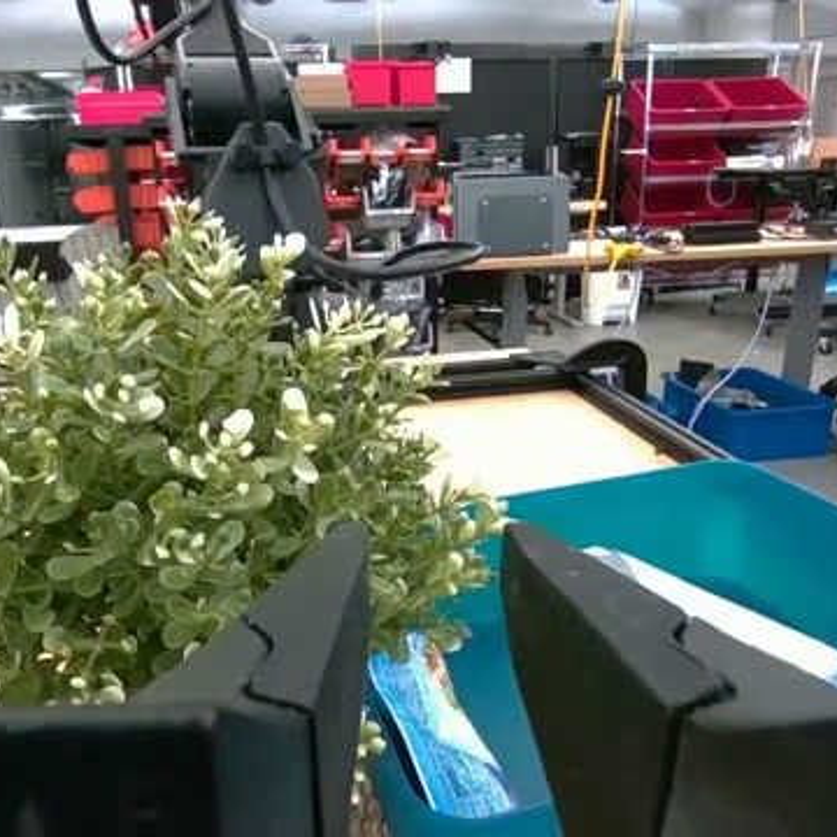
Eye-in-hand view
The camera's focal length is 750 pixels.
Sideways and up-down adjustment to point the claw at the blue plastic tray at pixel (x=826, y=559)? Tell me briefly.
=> 21.8 cm to the right and 13.8 cm down should do it.
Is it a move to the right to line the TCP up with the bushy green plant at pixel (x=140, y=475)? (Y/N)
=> N
